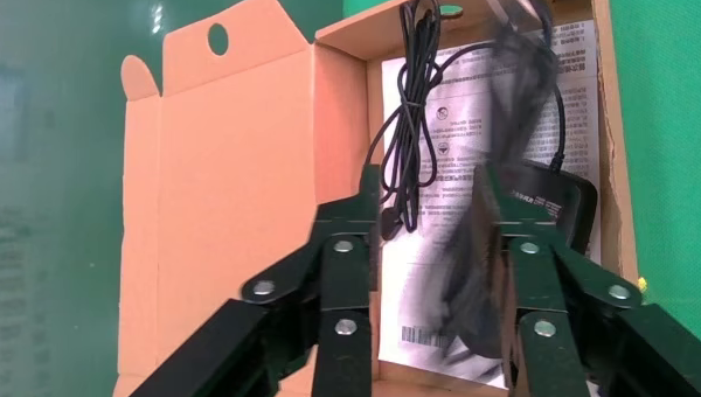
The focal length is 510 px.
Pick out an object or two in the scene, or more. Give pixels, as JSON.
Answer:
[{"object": "mouse", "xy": [549, 209]}, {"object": "blurred cable", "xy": [511, 109]}]

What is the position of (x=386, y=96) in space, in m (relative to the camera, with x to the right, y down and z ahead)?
(0.024, -0.068, 0.335)

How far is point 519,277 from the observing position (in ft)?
0.352

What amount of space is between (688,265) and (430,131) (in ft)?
0.515

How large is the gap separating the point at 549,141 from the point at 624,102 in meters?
0.041

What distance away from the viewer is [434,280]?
0.308m

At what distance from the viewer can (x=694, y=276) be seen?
8.59 inches

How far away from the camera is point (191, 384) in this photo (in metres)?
0.088

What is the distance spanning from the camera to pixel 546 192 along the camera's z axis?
247 millimetres

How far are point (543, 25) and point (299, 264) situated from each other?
18.3 cm

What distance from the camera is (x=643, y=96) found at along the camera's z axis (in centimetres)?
23.2

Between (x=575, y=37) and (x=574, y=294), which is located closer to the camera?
(x=574, y=294)

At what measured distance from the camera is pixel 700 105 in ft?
0.710

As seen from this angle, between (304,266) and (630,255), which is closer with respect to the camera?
(304,266)

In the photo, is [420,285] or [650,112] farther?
[420,285]

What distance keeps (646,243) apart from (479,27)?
149 millimetres

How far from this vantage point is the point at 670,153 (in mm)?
225

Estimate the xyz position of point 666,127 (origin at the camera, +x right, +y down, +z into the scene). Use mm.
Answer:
(150, -33, 226)
